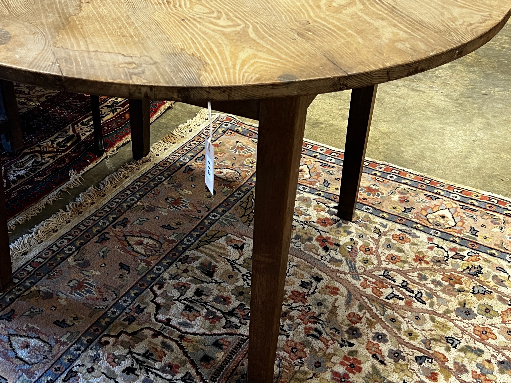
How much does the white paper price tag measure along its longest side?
~0.15 meters

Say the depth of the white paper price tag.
~1.50 meters

